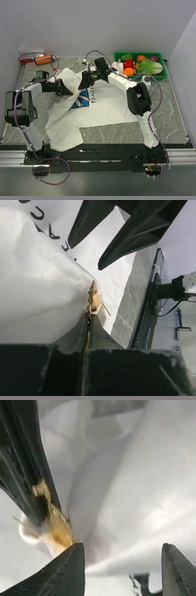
Query: In this picture, how far from the camera is the brooch at pixel (52, 524) in inches?
Result: 7.1 in
Query: Estimate the camera's range to pixel (142, 587). [inches]
Result: 10.4 in
Query: Work out how far pixel (99, 592) is from the camera's viewpoint. [inches]
Result: 11.7 in
Query: Find the distance between pixel (164, 588) and the camera. [inches]
Result: 4.8 in
Query: Based on this photo, what's the distance between the brooch at pixel (52, 524) and pixel (89, 443) in inches?
Result: 5.3 in
